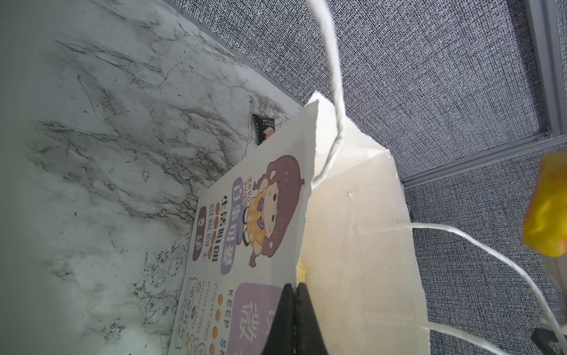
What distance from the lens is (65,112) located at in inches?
9.99

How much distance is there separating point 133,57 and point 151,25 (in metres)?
0.083

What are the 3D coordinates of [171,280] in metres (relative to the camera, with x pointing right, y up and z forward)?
(-0.164, -0.129, 0.274)

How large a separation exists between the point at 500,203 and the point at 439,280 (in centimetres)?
32.0

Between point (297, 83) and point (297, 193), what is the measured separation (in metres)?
0.546

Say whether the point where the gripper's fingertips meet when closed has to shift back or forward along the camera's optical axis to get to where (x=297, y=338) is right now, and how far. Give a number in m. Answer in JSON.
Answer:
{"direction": "back", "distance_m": 0.025}

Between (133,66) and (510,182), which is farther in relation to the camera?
(510,182)

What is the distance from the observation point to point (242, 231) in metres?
0.135

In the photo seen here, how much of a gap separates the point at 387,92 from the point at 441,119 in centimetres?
21.6

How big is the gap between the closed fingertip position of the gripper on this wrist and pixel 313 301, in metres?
0.139

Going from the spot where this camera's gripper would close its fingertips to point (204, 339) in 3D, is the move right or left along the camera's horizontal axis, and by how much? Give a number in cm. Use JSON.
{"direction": "left", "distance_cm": 6.6}

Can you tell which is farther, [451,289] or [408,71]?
[451,289]

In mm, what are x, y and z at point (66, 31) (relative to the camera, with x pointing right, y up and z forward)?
(-313, 194, 278)

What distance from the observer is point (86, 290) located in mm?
223

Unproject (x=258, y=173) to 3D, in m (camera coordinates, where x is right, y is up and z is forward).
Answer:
(-0.022, 0.004, 0.139)

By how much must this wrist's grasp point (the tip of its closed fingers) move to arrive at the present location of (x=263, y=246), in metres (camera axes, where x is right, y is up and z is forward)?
(-0.014, 0.017, 0.016)

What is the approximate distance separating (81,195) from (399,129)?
793 millimetres

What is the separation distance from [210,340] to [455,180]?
3.156 ft

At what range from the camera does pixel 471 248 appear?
0.688 meters

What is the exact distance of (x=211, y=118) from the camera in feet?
1.264

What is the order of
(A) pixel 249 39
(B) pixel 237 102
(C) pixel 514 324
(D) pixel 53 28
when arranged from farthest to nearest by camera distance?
1. (C) pixel 514 324
2. (A) pixel 249 39
3. (B) pixel 237 102
4. (D) pixel 53 28

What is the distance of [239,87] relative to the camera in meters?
0.456

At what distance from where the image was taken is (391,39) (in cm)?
46.0

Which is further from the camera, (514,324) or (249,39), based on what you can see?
(514,324)

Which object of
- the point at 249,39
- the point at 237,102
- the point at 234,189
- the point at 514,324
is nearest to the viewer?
the point at 234,189

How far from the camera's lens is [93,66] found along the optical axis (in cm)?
28.7

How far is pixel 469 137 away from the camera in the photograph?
67.2 centimetres
